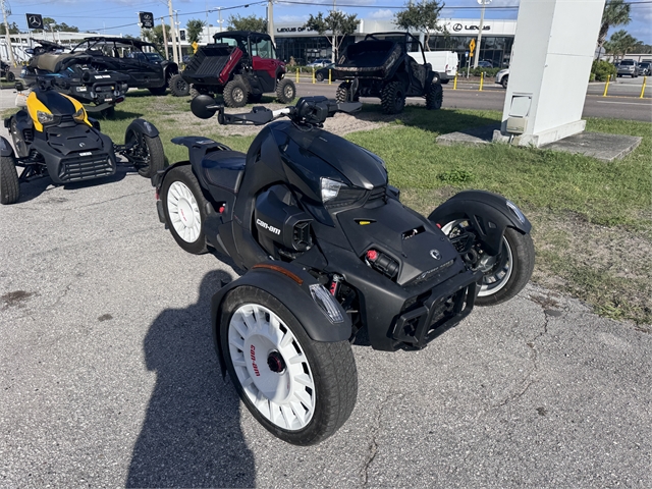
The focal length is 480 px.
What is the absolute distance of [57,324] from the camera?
351cm

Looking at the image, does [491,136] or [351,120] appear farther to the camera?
[351,120]

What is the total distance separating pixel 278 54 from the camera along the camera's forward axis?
17.7m

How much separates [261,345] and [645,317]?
2.94 m

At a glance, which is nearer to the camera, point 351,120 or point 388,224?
point 388,224

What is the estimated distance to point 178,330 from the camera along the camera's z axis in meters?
3.44

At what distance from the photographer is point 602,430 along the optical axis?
2.55 m

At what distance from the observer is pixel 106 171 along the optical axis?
6.48 meters

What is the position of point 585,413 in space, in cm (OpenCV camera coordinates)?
(145, 94, 268)

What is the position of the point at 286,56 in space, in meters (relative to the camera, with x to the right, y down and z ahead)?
(-5.54, -26.53, 67.75)

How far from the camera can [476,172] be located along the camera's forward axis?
289 inches

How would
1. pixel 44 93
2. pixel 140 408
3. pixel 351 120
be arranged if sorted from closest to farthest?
pixel 140 408, pixel 44 93, pixel 351 120

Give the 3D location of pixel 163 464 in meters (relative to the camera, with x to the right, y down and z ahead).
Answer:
(-0.80, 1.07, 2.35)

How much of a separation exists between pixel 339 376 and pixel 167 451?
995 millimetres

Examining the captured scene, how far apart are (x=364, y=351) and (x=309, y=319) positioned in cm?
117

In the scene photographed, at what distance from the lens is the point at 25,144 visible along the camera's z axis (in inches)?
259

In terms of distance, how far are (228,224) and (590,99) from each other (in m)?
20.9

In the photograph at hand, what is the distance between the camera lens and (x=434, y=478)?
2.28m

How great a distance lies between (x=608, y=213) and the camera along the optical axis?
18.7ft

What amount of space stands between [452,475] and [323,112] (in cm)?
221

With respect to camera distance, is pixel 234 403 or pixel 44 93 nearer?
pixel 234 403

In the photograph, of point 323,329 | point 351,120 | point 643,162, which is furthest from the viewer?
point 351,120

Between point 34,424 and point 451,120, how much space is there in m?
11.9
